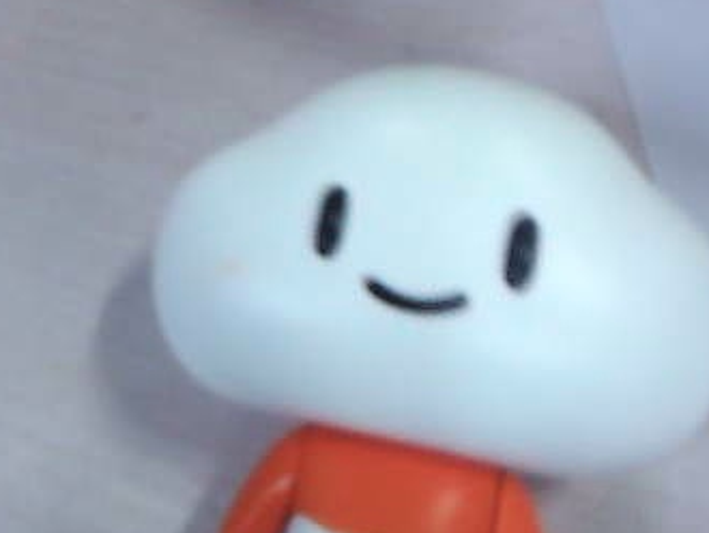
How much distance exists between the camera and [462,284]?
8.5 centimetres

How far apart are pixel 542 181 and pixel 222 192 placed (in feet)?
0.10

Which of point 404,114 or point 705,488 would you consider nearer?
point 404,114

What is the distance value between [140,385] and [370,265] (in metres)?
0.05

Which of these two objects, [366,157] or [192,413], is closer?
[366,157]

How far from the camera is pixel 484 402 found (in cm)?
8.6

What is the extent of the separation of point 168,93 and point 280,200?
0.183 ft

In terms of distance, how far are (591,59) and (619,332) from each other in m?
0.06

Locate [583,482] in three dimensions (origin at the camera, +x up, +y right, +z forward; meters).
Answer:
(-0.025, 0.026, 0.114)

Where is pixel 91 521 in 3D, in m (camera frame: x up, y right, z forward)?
(-0.031, -0.032, 0.116)

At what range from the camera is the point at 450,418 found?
8.7 centimetres

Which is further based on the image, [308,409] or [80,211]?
[80,211]

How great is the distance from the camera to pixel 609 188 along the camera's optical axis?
3.65 inches

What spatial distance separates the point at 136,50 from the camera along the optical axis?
0.460 feet

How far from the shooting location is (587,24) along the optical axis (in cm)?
13.7

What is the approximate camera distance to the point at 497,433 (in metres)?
0.09

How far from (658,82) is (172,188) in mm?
66

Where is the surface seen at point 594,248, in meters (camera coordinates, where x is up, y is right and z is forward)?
(0.002, 0.021, 0.089)

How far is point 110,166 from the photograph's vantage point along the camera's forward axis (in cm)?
13.3

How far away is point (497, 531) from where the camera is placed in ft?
0.31
